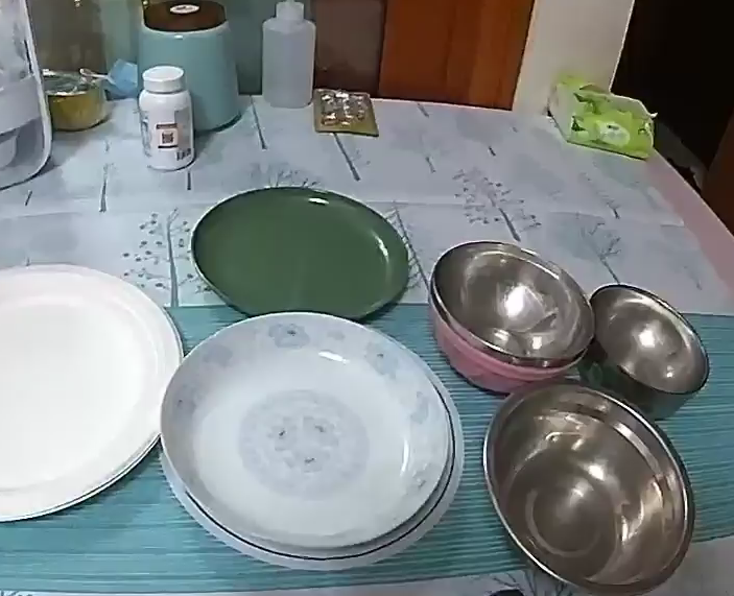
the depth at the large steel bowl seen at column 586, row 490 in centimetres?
41.6
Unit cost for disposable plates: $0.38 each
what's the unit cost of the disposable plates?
The disposable plates cost $0.38 each.
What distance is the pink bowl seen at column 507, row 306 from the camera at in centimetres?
48.3
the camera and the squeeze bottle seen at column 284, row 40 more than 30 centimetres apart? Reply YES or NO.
YES
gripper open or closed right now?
Can't tell, the gripper isn't visible in this photo.
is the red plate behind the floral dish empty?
It's green, not red, and empty
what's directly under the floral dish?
another round dish or plate
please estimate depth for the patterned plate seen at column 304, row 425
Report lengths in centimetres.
41.6
